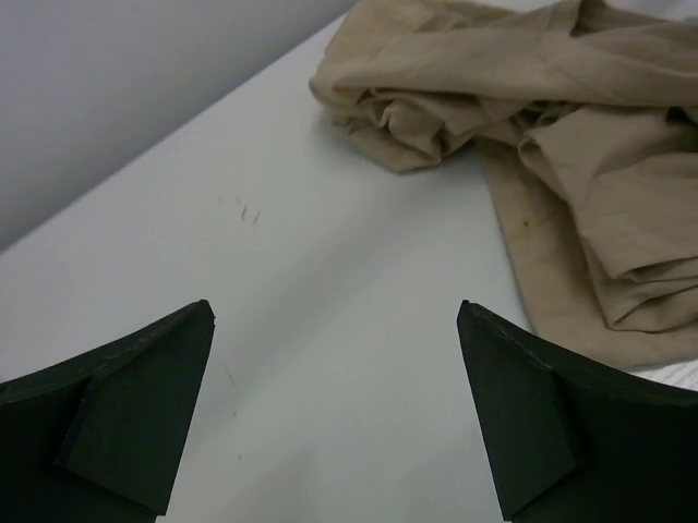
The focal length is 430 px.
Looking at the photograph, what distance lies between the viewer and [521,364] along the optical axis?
95 millimetres

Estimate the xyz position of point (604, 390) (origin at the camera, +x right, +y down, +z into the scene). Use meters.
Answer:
(0.042, 0.022, 0.071)

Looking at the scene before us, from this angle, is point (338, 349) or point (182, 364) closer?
point (182, 364)

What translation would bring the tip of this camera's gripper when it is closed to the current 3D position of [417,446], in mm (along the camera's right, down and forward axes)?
(39, 75, 67)

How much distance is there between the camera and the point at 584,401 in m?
0.070

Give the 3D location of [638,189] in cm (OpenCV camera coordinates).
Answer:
(14.4, -3.7, 21.3)

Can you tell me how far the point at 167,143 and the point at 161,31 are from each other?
0.130 m

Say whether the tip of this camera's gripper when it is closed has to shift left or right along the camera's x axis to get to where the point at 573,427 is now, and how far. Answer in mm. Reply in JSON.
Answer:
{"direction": "right", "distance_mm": 45}

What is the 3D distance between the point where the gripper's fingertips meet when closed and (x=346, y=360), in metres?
0.117

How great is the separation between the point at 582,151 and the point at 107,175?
1.833 feet

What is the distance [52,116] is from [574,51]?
54.2cm

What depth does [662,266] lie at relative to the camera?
19.8 centimetres

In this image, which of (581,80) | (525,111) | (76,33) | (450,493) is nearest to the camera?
(450,493)

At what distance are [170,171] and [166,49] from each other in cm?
16.3

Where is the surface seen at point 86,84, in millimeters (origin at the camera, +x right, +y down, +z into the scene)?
(-309, -206, 491)

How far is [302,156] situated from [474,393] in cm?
30.7

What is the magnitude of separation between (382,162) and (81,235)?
34.2 cm

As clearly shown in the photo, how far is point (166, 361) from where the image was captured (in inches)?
4.52

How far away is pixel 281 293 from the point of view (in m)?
0.308

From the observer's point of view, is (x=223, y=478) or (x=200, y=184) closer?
(x=223, y=478)

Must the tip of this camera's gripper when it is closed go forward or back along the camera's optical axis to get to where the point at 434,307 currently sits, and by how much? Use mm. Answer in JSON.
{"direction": "forward", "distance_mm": 108}

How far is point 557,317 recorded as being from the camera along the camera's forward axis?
0.220 metres

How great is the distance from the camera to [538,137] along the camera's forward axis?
242 millimetres

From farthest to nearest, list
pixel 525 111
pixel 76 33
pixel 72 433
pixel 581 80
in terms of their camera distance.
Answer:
pixel 76 33, pixel 525 111, pixel 581 80, pixel 72 433

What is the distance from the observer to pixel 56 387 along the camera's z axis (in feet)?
0.258

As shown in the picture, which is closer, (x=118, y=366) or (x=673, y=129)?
(x=118, y=366)

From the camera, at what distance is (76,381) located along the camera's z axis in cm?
8.2
